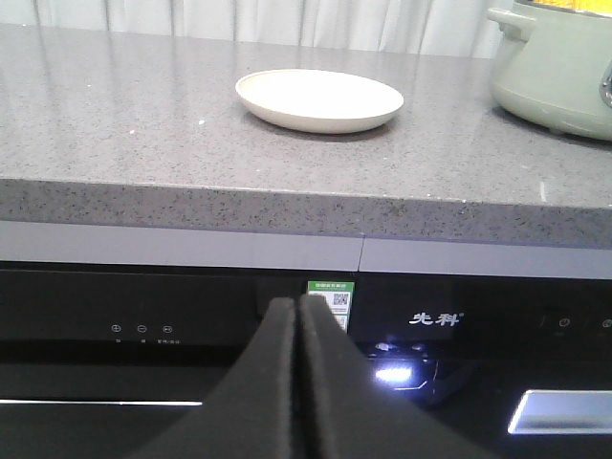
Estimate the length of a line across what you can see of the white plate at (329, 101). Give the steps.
Physical size ~ 17.6 cm
Opposite edges: (239, 95), (400, 107)
Apparent size = sqrt((400 - 239)**2 + (107 - 95)**2) = 161 px
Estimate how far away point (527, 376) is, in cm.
48.9
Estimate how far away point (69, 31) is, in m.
0.919
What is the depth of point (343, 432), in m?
0.063
